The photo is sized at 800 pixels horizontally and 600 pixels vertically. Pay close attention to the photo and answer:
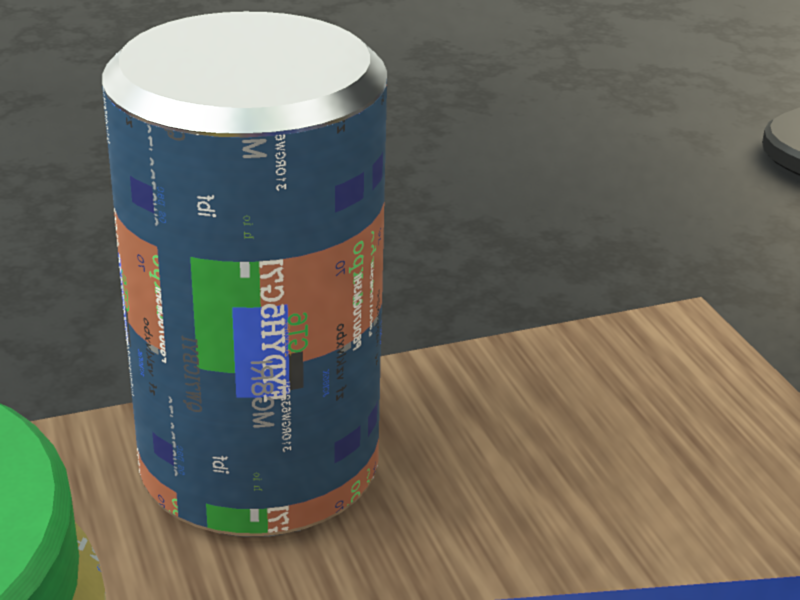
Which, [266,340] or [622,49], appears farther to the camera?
[622,49]

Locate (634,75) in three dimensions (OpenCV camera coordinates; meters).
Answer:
(0.108, -0.103, 0.631)

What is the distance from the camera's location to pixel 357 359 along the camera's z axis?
1.119 ft

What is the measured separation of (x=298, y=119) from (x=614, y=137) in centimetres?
30.1

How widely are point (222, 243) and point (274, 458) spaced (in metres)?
0.06

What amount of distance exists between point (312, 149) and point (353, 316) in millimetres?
50

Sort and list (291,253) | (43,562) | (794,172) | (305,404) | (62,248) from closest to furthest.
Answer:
(43,562) → (291,253) → (305,404) → (62,248) → (794,172)

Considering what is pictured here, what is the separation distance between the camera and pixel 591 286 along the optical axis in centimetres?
47.3

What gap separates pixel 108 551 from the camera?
0.35 metres

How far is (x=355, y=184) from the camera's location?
314 millimetres

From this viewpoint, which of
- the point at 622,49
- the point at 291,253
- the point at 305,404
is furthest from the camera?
the point at 622,49

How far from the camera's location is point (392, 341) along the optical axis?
441 mm

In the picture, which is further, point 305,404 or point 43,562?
point 305,404

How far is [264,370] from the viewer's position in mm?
326

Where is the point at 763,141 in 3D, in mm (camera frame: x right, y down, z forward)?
(150, -65, 566)

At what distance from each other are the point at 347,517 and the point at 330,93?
0.12m

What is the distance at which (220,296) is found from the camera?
0.32 meters

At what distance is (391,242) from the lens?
0.49 meters

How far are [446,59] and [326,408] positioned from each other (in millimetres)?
335

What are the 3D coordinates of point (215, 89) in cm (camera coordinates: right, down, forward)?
(-4.1, -4.6, 30.2)

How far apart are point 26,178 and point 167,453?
0.22 metres

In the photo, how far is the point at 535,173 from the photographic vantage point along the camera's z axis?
54.4cm

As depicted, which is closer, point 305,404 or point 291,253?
point 291,253
